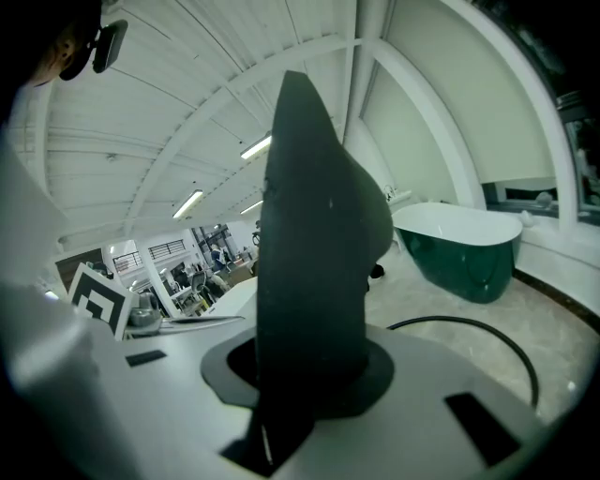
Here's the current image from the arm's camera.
Q: Quick one: depth of the spot at pixel (x=396, y=265)?
A: Roughly 5.4 feet.
Q: Check whether the distance from the camera to the spot at pixel (x=248, y=150) is below 3.1 feet. Return a boolean.
A: False
Q: What's the distance to the spot at pixel (x=390, y=175) from the camera position?
A: Roughly 7.7 feet.
Q: How far into the scene is the spot at pixel (x=230, y=175), counting from the camera?
A: Roughly 10.2 feet.
Q: Tell me the distance from the viewpoint to the spot at pixel (x=411, y=324).
A: Roughly 2.6 feet.
Q: Does the spot at pixel (x=427, y=262) lie farther from the camera than the spot at pixel (x=208, y=129)? Return a boolean.
A: False
Q: Any idea how far the spot at pixel (x=230, y=175) is from the spot at pixel (x=396, y=265)?
A: Roughly 12.7 feet.
